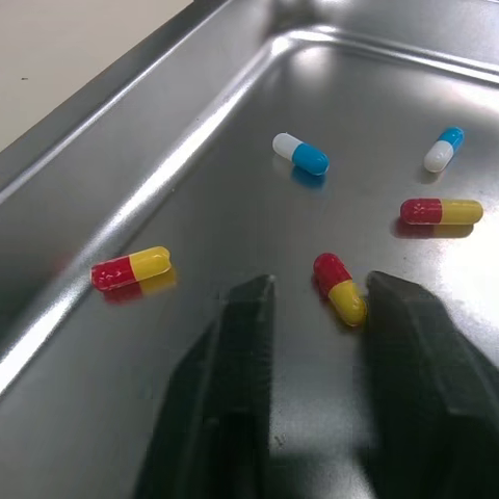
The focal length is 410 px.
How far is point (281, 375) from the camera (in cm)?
9.1
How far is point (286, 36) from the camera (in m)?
0.168
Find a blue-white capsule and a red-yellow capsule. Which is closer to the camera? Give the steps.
Blue-white capsule: pixel (287, 146), depth ≈ 13.0 cm
Red-yellow capsule: pixel (123, 270), depth ≈ 10.3 cm
Depths: 10.3 < 13.0
Answer: red-yellow capsule
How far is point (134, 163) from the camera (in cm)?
11.9
